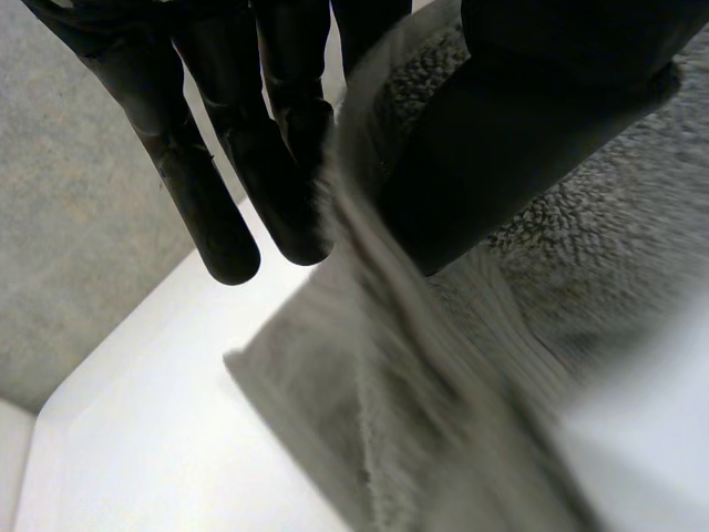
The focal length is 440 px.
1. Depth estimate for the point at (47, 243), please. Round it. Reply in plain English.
The camera sees the point at (47, 243) at a depth of 23 inches.
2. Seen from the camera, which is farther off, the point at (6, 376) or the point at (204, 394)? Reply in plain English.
Of the two, the point at (6, 376) and the point at (204, 394), the farther is the point at (6, 376).
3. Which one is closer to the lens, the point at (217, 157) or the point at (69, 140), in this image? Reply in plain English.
Of the point at (217, 157) and the point at (69, 140), the shallower in depth is the point at (69, 140).
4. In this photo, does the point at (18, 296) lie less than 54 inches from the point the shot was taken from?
Yes
